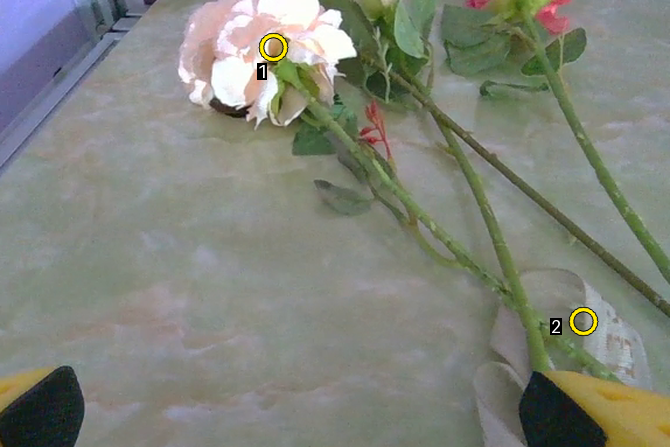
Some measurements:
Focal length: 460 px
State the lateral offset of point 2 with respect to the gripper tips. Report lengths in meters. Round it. 0.11 m right
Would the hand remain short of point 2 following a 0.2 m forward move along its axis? no
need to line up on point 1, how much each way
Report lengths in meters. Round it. 0.02 m left and 0.04 m up
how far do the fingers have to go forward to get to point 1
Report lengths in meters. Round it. roughly 0.17 m
